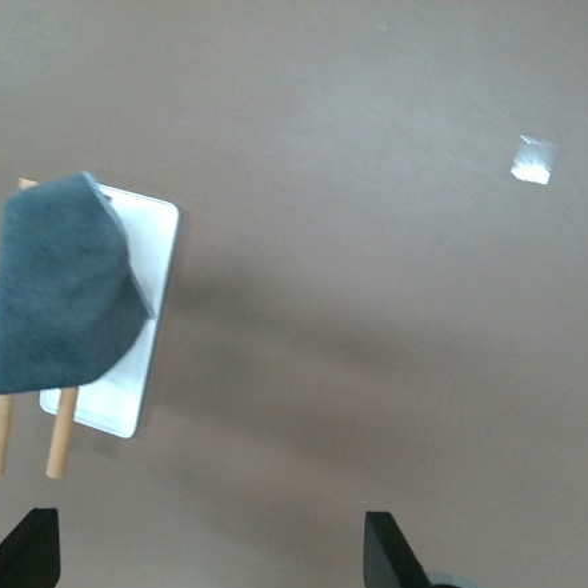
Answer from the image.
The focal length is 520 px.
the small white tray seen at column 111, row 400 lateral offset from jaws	12.7 centimetres to the left
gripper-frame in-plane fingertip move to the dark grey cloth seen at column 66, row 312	12.2 centimetres to the left, 5.3 centimetres up
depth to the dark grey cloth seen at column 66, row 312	37.6 centimetres
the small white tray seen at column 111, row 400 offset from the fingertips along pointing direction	35.3 centimetres
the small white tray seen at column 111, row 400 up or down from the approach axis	down
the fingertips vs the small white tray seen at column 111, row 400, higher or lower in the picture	lower
